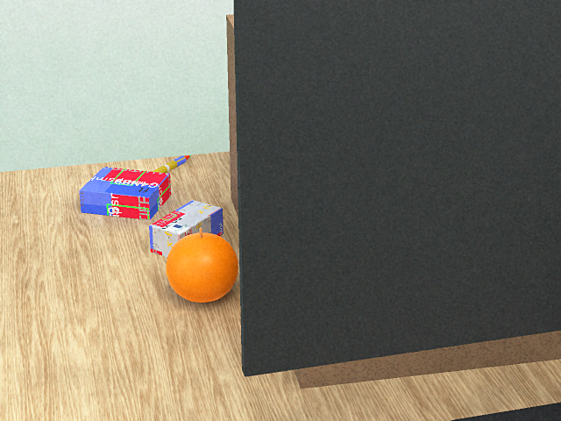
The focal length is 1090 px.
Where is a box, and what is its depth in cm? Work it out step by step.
Pixel: (184, 225)
Endpoints: (150, 240), (222, 211)
Span in pixels = sqrt((222 - 150)^2 + (240 - 211)^2) = 78 px
Real span: about 8.5 cm
Depth = focal length * real span / span in pixels = 1090 * 8.5 / 78 = 118.8 cm
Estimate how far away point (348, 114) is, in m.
0.642
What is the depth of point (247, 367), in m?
0.698
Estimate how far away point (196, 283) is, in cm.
103.0
